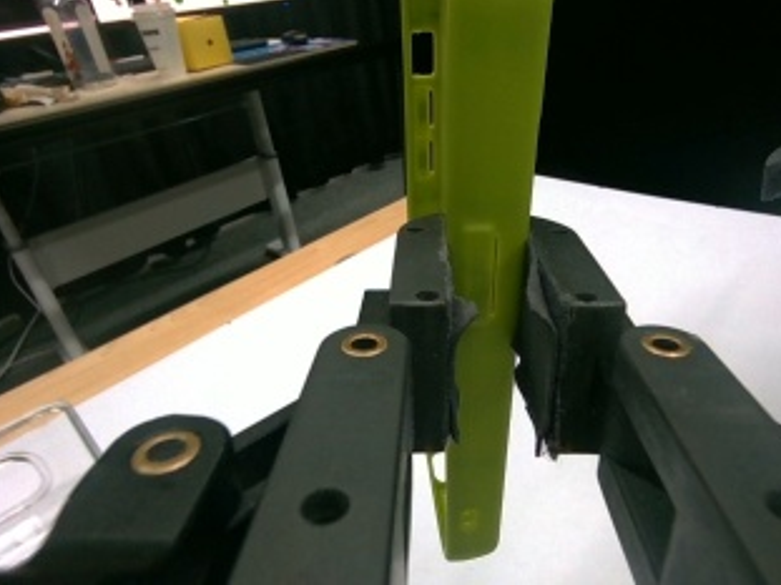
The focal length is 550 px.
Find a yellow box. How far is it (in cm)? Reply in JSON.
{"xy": [202, 28], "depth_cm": 121.7}
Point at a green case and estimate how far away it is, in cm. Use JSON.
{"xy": [475, 26], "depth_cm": 7.9}
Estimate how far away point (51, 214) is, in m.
1.459
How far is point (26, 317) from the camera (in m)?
1.631
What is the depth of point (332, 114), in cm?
239.2
